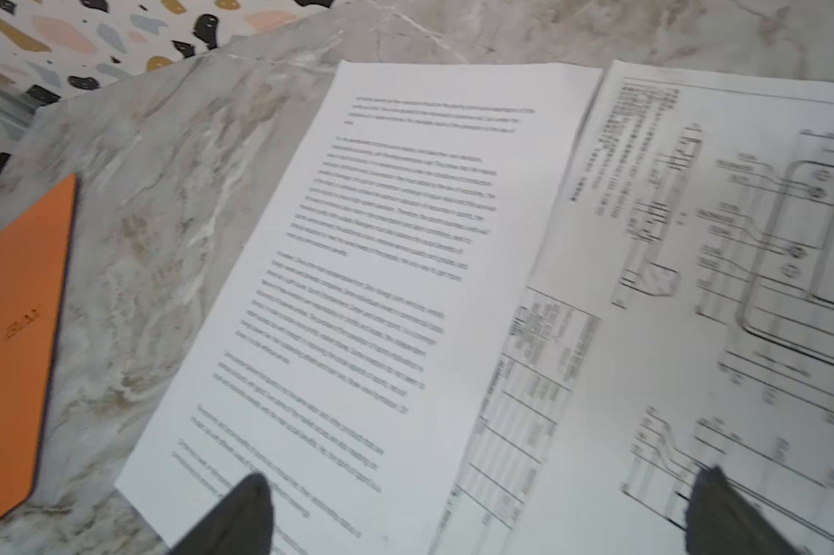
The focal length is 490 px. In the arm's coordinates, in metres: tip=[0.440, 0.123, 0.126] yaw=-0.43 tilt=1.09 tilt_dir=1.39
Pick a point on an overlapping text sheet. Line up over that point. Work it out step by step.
Overlapping text sheet: at (383, 277)
Where the gripper would land: (609, 520)
Gap right in the picture ≈ -0.106 m
Gap up in the picture ≈ 0.112 m
Picture right, in the arm's axes = (cos(yaw), sin(yaw)) = (cos(-0.43), sin(-0.43)) = (0.909, -0.417)
Picture up, in the arm's axes = (-sin(yaw), cos(yaw)) = (0.417, 0.909)
Move = gap right * picture right + gap up * picture up = -0.106 * (0.909, -0.417) + 0.112 * (0.417, 0.909) = (-0.050, 0.146) m
Target = tip + move = (0.440, 0.123) + (-0.050, 0.146) = (0.390, 0.269) m
Distance to move = sqrt((-0.050)^2 + 0.146^2) = 0.154 m
Already lined up (within 0.02 m)? 0.154 >= 0.02, so no
